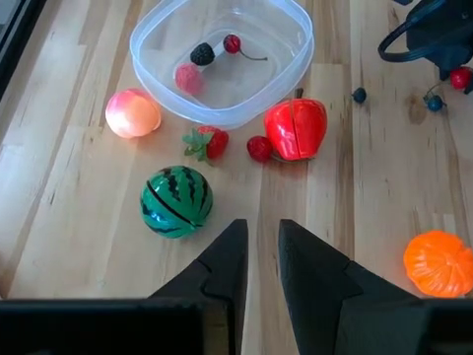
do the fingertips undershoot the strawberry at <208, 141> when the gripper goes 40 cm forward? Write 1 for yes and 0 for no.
0
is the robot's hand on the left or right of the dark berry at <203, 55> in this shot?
right
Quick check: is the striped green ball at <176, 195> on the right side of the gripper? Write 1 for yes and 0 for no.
0
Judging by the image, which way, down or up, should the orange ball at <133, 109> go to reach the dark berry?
up
